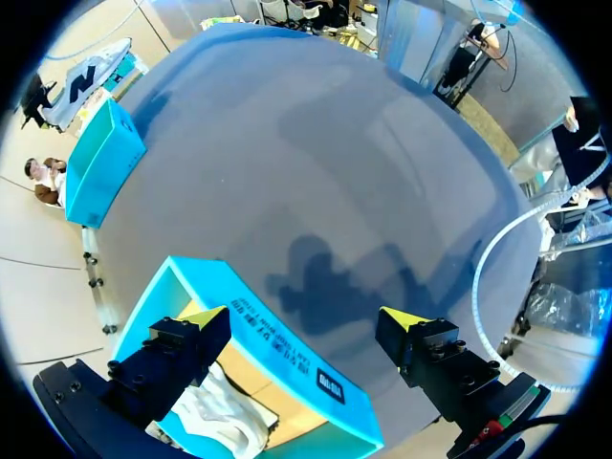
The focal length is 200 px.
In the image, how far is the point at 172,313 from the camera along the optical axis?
0.283 metres

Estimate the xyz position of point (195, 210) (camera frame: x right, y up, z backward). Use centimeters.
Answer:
(-21.3, 4.6, -35.3)

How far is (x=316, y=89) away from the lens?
379 mm

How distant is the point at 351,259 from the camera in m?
0.318

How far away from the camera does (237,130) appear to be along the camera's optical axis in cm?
37.5

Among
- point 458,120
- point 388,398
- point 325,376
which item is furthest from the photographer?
point 458,120

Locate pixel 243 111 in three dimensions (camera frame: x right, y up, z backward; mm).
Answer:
(-139, 279, -384)

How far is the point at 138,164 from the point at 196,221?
1.009 ft

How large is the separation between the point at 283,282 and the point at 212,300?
136mm

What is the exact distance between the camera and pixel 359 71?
0.383 metres

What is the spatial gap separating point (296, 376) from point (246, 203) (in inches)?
11.19

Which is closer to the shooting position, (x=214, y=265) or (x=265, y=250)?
(x=214, y=265)

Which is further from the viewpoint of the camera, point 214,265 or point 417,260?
point 417,260

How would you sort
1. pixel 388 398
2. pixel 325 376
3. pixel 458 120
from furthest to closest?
1. pixel 458 120
2. pixel 388 398
3. pixel 325 376

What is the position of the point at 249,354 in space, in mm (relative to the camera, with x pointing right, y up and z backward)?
(-56, -121, -173)

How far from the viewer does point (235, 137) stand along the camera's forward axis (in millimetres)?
372

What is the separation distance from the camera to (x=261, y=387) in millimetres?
288

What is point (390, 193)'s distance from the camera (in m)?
0.330

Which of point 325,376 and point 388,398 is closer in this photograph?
point 325,376

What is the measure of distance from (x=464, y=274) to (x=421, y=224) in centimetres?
14.1

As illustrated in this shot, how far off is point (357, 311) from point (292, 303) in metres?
0.106

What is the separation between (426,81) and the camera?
0.594 meters

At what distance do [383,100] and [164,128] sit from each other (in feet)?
1.868
